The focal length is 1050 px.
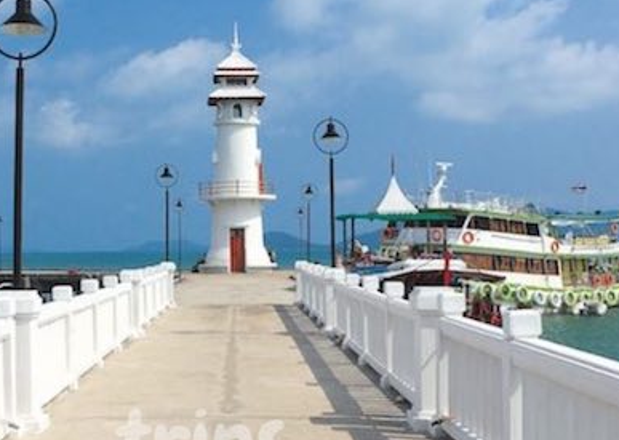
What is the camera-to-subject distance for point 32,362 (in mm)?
8403

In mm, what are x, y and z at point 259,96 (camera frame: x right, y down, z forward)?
(-2184, -5351, 45903)

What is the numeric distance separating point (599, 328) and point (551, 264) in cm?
669

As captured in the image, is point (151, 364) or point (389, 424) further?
point (151, 364)

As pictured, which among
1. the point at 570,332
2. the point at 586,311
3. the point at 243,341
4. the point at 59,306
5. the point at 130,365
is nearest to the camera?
the point at 59,306

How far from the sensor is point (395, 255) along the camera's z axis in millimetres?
45565

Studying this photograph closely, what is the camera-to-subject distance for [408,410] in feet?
30.9

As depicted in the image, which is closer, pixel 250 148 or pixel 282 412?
pixel 282 412

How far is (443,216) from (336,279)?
2851cm

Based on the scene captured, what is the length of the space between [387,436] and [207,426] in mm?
1449

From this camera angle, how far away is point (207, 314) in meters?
22.7

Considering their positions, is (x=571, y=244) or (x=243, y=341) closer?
(x=243, y=341)

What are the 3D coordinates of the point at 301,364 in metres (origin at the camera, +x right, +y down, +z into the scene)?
(-0.11, 1.77, 13.01)

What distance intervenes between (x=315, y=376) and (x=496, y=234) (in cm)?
3702

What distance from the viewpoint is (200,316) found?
22.2 metres

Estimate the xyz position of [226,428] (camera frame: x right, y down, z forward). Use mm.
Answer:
(-670, 1668, 8428)

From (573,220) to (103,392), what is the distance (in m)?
49.5

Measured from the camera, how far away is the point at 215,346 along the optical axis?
606 inches

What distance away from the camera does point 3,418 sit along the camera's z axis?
8.03 meters

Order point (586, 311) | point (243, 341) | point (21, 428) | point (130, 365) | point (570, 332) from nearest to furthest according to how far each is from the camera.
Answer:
point (21, 428) → point (130, 365) → point (243, 341) → point (570, 332) → point (586, 311)

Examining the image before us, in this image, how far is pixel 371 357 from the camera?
478 inches

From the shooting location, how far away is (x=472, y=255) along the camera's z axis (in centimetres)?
4611

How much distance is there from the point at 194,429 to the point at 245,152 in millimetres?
37354
